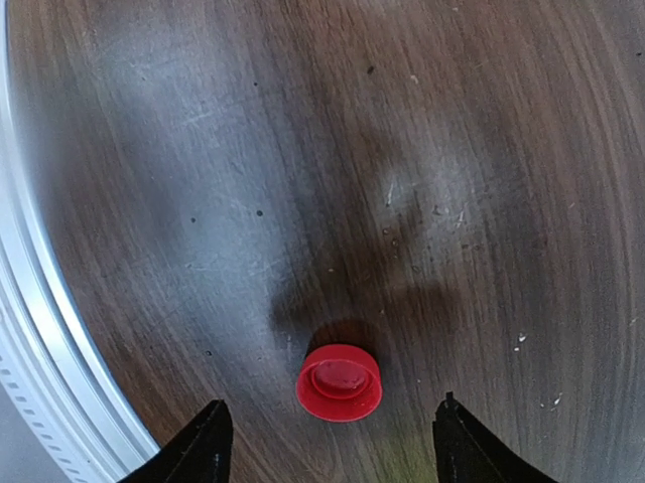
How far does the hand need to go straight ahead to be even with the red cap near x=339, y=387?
27 mm or so.

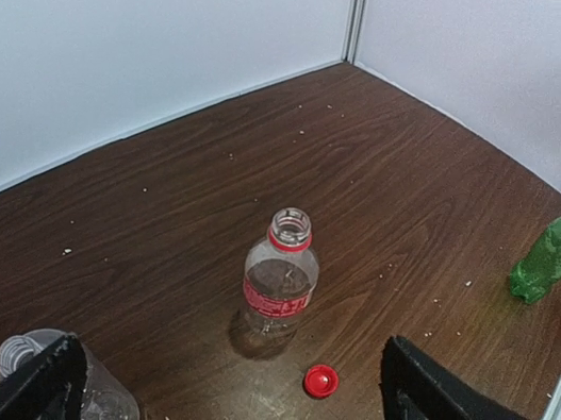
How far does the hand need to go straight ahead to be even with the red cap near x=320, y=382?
124 mm or so.

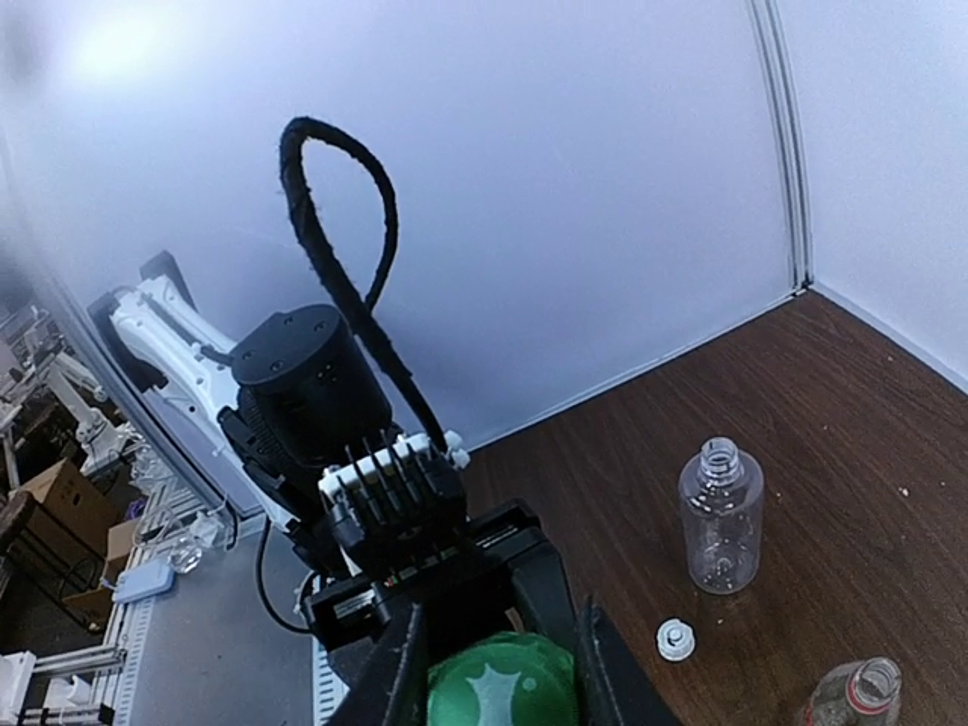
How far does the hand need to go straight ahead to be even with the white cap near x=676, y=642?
183 mm or so.

